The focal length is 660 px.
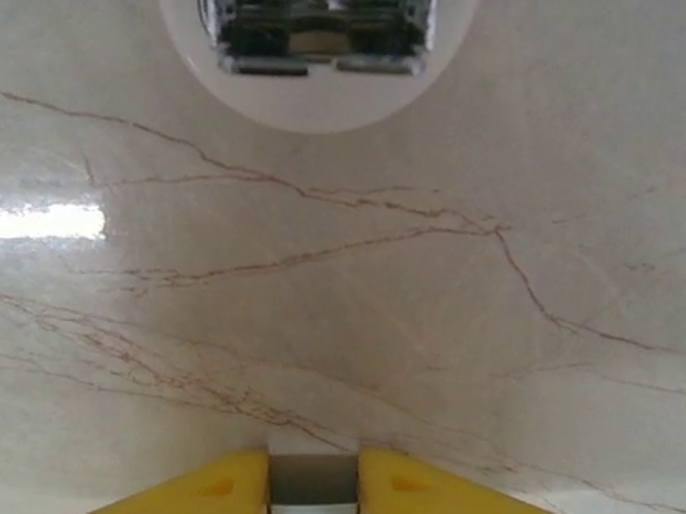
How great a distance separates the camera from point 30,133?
0.219 feet

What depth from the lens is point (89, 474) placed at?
3.62 inches

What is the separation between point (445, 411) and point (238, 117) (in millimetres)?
48

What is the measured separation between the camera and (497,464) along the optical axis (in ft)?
0.313

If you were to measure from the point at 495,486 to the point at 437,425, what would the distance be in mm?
16

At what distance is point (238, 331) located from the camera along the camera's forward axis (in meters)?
0.081

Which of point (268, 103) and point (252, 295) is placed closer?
point (268, 103)

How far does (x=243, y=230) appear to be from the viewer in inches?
2.91

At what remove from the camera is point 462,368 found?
0.282ft

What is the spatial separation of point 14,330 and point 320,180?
0.043 meters

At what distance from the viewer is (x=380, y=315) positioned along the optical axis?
81 mm

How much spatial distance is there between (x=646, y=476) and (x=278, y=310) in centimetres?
6.1

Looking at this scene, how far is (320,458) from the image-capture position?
9.3 centimetres

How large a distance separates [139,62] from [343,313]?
37 millimetres

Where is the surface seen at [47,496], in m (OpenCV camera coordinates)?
(-0.043, 0.035, 0.094)

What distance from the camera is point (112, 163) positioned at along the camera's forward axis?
0.226ft

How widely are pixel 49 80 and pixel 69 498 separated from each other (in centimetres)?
6.2

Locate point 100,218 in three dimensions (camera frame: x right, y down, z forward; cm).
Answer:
(-2.7, -0.4, 7.2)

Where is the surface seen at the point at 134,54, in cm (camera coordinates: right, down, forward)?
(-2.1, -2.0, 6.3)

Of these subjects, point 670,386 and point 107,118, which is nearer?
point 107,118
